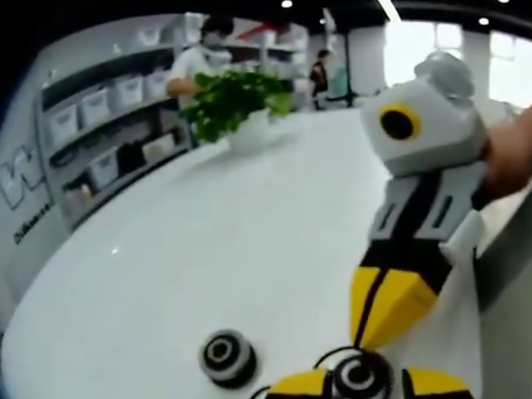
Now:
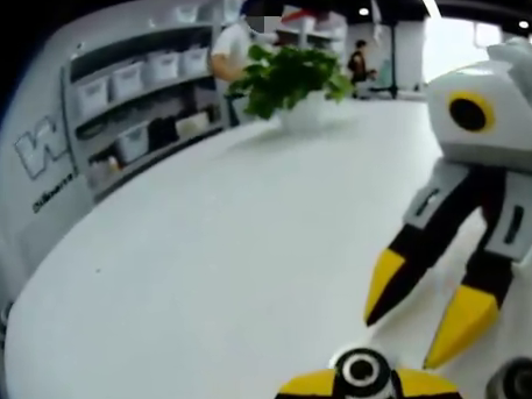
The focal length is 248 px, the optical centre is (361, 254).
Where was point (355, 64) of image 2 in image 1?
[316, 74]
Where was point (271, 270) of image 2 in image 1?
[191, 280]
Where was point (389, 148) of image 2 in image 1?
[318, 160]
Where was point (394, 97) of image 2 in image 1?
[349, 105]
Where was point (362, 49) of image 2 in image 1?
[324, 59]
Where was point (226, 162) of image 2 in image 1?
[178, 187]
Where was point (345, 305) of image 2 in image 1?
[234, 304]
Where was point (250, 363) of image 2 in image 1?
[168, 350]
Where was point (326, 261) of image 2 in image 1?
[230, 270]
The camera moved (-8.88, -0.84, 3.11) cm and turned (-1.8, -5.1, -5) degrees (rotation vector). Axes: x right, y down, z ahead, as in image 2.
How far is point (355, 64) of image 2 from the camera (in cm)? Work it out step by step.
In image 1: (316, 74)
Lens distortion: too large to triangulate
Estimated depth ≈ 313.6 cm
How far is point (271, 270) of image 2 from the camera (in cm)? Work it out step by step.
In image 1: (191, 280)
Lens distortion: too large to triangulate
Estimated depth ≈ 21.4 cm
